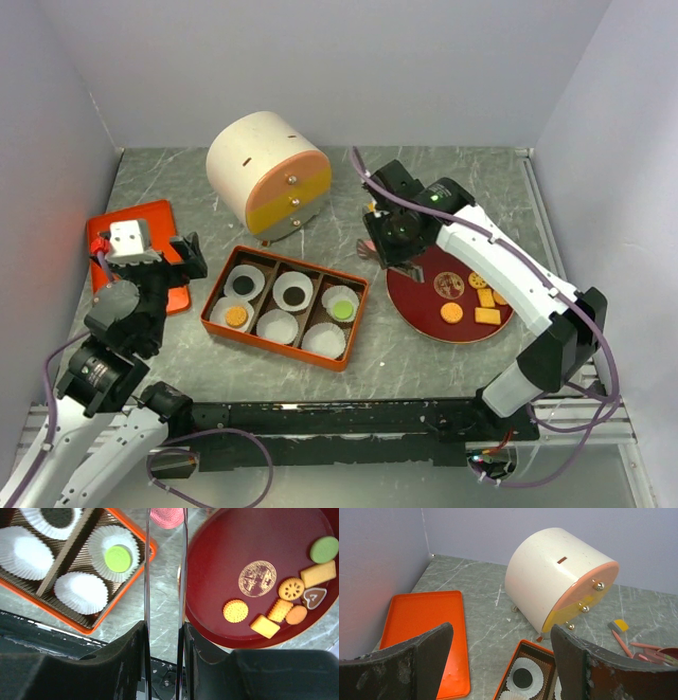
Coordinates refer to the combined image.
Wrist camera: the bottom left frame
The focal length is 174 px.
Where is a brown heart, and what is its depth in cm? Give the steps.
Position in the image: (314, 597)
Edges: (303, 598), (323, 598)
Apparent size = 323 − 303 = 20 px
Physical size ≈ 4.1 cm
Distance = focal length × physical size ÷ apparent size = 174 × 4.1 ÷ 20 = 35.7 cm
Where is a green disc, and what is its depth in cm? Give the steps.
Position in the image: (323, 549)
Edges: (324, 537), (324, 563)
Apparent size = 563 − 537 = 26 px
Physical size ≈ 4.6 cm
Distance = focal length × physical size ÷ apparent size = 174 × 4.6 ÷ 26 = 30.8 cm
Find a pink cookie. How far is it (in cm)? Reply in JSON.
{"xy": [167, 516], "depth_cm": 20.8}
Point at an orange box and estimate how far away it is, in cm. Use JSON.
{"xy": [136, 527], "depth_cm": 25.3}
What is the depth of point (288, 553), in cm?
30.6
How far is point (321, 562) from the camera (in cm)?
30.6
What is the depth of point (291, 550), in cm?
30.4
